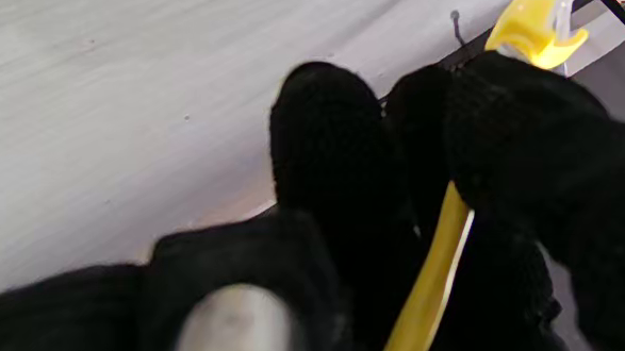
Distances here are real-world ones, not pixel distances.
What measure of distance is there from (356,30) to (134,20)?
20.0 centimetres

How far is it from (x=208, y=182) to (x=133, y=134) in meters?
0.169

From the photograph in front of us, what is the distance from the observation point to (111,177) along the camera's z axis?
1.123ft

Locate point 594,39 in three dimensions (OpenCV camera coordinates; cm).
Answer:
(49.0, -23.6, 92.8)

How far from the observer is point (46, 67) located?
0.709 feet

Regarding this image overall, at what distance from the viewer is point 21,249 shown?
35.2 centimetres

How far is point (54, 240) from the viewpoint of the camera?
0.370m

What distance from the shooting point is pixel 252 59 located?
321 mm

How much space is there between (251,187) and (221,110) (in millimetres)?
238

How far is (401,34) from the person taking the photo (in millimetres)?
481

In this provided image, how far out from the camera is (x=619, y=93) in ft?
2.910

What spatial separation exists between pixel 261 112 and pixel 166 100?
0.400ft

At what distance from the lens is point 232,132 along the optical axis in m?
0.412

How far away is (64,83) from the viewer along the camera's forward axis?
0.757 ft

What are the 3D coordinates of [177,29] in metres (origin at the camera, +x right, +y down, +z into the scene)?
(-0.052, -0.059, 0.245)

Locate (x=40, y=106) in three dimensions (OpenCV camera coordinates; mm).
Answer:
(-97, -26, 237)

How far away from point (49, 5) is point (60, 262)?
261 mm
